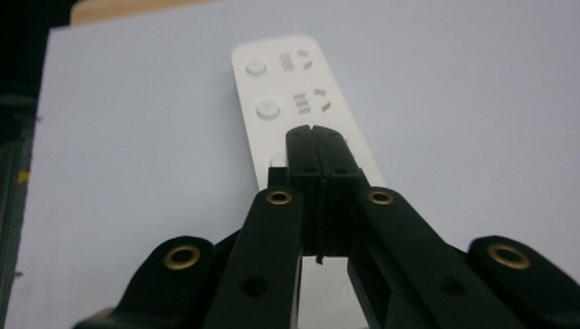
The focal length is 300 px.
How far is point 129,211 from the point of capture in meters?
0.187

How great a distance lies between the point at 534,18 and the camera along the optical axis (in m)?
0.306

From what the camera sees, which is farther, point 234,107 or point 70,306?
point 234,107

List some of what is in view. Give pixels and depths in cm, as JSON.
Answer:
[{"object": "round button", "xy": [267, 108], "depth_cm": 18.9}]

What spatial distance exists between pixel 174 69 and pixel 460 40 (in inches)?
10.79

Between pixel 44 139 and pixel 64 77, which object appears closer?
pixel 44 139

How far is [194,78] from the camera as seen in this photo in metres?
0.260

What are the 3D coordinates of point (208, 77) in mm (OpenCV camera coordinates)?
(-70, -76, 260)

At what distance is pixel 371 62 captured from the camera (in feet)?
0.882

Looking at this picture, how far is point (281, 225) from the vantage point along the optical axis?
0.221 feet

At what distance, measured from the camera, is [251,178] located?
7.82 inches

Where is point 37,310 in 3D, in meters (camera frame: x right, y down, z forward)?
(-0.132, 0.077, 0.155)

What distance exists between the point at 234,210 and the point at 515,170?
18.9 cm

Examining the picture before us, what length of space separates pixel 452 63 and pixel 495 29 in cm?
8.2

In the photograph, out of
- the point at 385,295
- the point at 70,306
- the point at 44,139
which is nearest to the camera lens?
the point at 385,295

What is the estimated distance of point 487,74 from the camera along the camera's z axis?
25.6cm

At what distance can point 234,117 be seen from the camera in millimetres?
232

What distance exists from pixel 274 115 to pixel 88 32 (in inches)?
10.18
